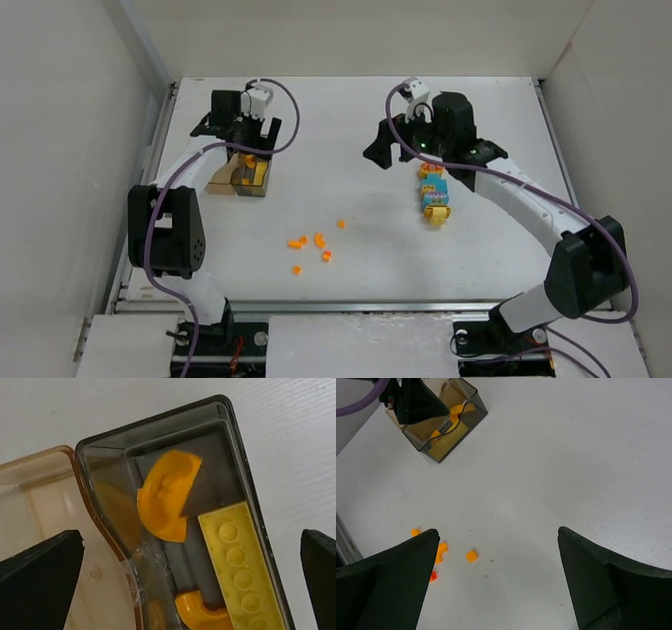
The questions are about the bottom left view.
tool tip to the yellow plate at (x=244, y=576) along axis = 2.5 centimeters
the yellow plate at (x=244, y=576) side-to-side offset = right by 3.2 centimeters
